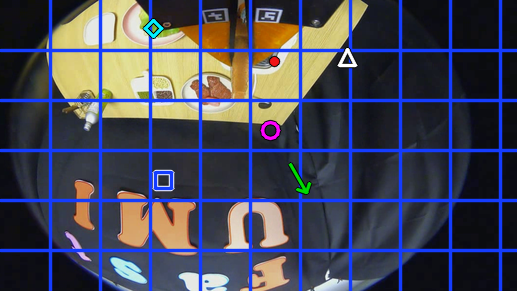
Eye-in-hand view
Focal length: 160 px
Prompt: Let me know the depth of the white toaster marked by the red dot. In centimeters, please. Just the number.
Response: 25

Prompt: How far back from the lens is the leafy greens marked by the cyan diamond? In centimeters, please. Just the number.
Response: 21

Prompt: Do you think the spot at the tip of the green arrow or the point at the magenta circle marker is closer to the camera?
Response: spot at the tip of the green arrow

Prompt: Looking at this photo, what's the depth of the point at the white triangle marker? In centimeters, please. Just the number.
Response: 66

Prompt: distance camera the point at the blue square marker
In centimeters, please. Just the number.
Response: 59

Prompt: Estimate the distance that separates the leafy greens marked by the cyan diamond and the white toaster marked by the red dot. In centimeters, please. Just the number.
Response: 31

